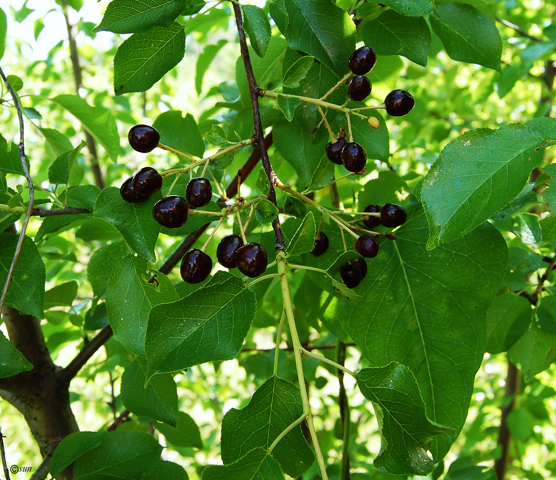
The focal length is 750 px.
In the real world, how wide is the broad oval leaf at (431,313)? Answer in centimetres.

roughly 4.1 cm

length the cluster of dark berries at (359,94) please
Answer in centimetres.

roughly 3.1 cm

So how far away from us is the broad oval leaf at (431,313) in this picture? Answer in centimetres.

roughly 21.0 cm

